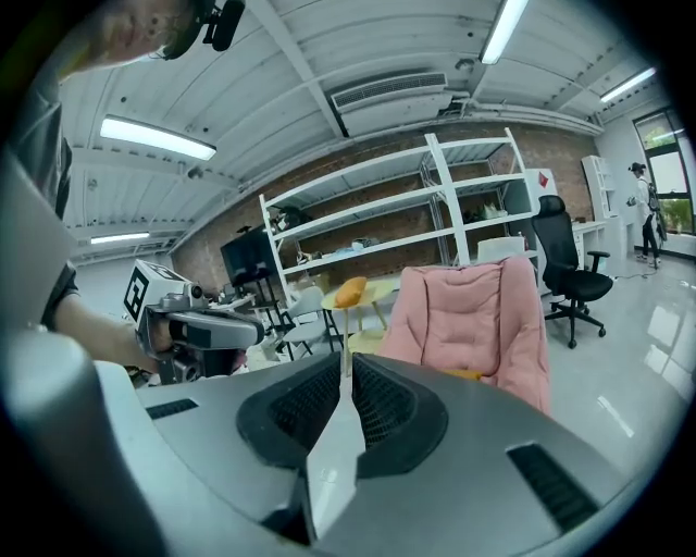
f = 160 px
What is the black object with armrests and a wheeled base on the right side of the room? It is an office swivel chair.
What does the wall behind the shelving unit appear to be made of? The wall appears to be made of brick.
Verify: the cushion at column 476, row 374 has smaller depth from the camera than pixel column 445, row 144. Return a boolean. true
Farther one, pixel column 402, row 240 or pixel column 425, row 242? pixel column 425, row 242
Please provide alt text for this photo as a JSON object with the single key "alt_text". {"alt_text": "Fisheye view past a gripper's jaws into a bright workspace with white shelves, a pink padded seat and a person standing near a window."}
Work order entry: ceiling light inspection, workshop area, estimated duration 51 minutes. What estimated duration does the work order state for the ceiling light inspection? The work order states an estimated duration of 51 minutes.
How far is pixel column 399, row 199 to the cushion at column 476, row 374? Measure in meters. around 1.48m
